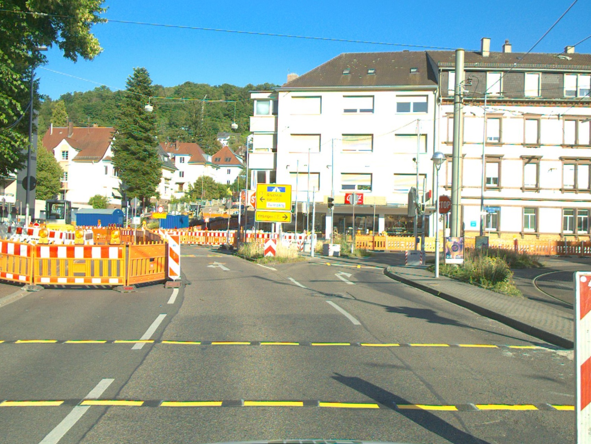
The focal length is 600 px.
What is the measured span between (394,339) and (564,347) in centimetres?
224

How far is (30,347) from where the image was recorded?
24.6ft

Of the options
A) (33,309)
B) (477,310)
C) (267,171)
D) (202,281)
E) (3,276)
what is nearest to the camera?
(33,309)

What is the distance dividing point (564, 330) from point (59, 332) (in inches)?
296

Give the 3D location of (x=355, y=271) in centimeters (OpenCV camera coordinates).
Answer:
(219, 171, 2169)

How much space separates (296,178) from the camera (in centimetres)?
4895

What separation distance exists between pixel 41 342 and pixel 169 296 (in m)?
5.23

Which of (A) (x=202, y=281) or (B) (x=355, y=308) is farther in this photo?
(A) (x=202, y=281)

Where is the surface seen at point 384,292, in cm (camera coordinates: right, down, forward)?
(215, 163, 1448)

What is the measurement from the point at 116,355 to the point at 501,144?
44324 mm

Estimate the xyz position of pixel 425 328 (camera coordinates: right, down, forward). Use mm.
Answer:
(2053, 1589, 9451)

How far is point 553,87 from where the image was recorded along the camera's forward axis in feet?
154

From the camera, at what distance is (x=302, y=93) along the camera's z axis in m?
48.8

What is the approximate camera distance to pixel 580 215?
46959 mm

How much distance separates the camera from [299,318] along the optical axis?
10.1 metres

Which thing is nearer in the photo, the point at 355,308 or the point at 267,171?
the point at 355,308

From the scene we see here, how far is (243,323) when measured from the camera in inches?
378

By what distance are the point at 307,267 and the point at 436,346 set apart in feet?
50.1

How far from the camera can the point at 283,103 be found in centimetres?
4904

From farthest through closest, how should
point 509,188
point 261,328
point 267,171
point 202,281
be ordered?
point 267,171 → point 509,188 → point 202,281 → point 261,328

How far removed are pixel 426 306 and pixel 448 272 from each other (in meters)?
7.67

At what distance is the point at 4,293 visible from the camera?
13.1 meters

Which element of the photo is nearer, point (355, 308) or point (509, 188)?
point (355, 308)
